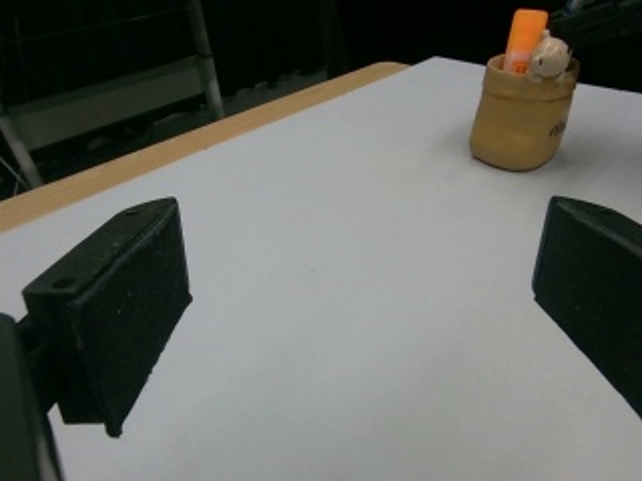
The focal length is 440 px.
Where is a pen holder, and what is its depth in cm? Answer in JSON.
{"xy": [524, 105], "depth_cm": 33.6}
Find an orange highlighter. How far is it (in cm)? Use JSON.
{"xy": [530, 19], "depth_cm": 35.7}
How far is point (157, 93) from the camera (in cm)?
174.9
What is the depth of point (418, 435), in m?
0.19
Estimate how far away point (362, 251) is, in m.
0.29
